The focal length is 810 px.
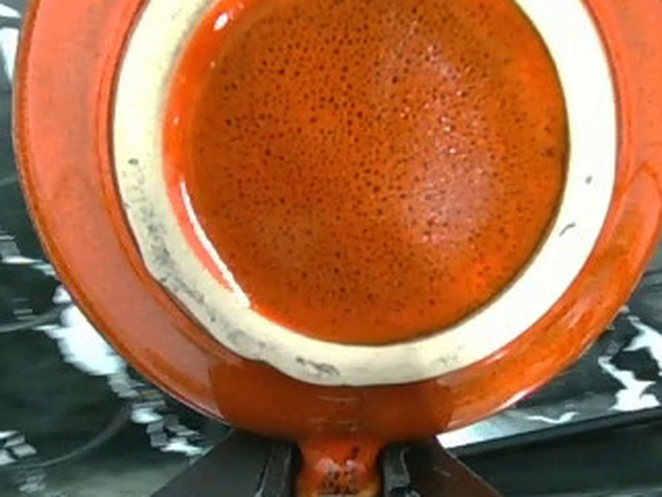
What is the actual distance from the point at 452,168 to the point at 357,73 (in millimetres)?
14

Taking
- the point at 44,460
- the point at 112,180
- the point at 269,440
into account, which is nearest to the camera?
the point at 112,180

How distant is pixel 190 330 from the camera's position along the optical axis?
8.7 cm

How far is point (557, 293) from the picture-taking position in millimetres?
90

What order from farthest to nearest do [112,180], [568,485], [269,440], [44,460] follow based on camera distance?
[44,460] > [568,485] > [269,440] > [112,180]

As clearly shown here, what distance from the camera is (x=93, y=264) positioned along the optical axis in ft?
0.285

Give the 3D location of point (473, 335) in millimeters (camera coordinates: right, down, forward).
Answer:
(16, 10, 89)

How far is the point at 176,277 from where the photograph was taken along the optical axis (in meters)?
0.085

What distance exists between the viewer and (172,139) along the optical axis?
83 mm

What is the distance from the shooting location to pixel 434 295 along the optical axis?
8.9 cm

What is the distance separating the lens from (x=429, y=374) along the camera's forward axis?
9.0 cm

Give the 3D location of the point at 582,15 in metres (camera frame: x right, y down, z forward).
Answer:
(0.027, -0.025, 0.086)

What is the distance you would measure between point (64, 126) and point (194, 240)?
18 mm

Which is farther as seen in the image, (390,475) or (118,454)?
(118,454)

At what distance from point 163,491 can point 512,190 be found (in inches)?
2.05

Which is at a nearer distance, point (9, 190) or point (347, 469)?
point (347, 469)

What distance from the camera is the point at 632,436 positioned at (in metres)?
0.177

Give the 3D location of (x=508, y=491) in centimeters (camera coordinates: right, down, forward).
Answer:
(3.7, 5.1, 16.4)

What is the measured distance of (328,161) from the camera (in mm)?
88

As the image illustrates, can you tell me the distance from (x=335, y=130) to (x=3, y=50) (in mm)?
168

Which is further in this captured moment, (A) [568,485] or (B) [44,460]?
(B) [44,460]

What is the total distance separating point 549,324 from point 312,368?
0.028m
